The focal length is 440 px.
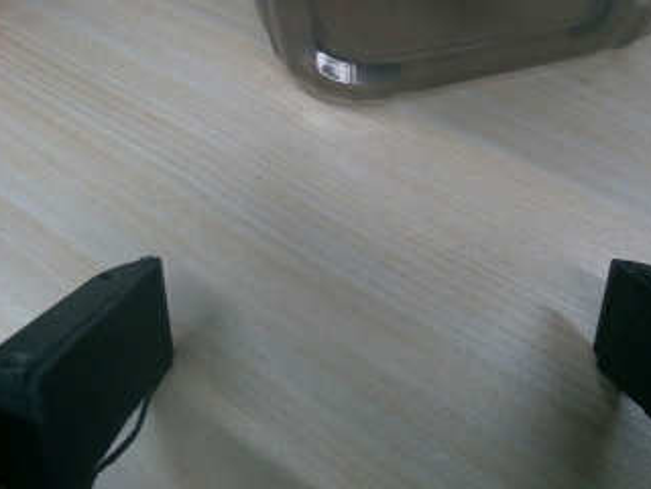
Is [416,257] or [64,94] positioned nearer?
[416,257]

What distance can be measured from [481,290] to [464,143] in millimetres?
43

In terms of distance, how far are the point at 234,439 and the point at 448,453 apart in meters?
0.043

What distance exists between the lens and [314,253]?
10.8 cm

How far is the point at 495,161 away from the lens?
0.118 meters

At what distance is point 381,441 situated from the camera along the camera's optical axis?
88 mm

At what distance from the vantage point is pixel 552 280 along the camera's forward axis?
0.336 ft

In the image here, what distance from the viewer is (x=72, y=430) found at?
0.059 meters

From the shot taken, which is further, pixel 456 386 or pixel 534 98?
pixel 534 98

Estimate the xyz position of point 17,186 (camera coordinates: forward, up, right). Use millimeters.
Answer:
(120, 15, -82)

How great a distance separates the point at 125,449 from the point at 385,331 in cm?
5.8

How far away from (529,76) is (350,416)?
112mm

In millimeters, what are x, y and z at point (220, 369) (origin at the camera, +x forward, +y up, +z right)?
(96, -27, -22)

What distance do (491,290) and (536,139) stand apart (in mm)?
49

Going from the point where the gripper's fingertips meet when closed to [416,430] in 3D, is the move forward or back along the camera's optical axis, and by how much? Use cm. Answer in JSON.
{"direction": "back", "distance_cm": 2.3}

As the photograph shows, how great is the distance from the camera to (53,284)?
0.107m

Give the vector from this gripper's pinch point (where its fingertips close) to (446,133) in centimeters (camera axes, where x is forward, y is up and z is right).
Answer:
(1.1, 3.8, 2.1)

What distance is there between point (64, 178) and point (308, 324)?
78 mm

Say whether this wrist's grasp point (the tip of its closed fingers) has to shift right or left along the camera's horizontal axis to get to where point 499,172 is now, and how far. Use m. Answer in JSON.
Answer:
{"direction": "right", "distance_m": 0.033}

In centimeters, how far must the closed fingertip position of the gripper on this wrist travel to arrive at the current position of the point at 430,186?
2.6

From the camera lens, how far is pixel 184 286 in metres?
0.105

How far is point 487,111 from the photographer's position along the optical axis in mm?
127

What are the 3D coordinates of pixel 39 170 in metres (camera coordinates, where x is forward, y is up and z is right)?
(0.122, 0.020, -0.077)

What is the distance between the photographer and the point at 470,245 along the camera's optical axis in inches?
4.23
